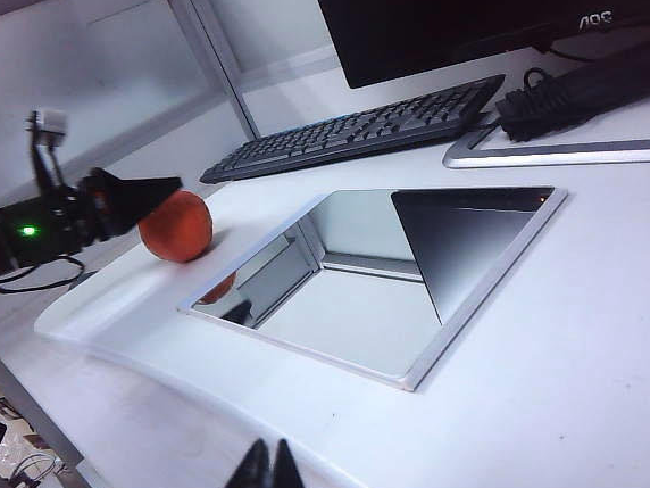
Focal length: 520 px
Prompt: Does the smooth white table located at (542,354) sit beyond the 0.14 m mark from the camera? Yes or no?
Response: yes

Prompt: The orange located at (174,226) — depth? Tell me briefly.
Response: About 0.525 m.

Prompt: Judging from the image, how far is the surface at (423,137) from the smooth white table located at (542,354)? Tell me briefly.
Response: About 0.347 m, straight-line.

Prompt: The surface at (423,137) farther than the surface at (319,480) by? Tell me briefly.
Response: It's 0.307 m deeper.

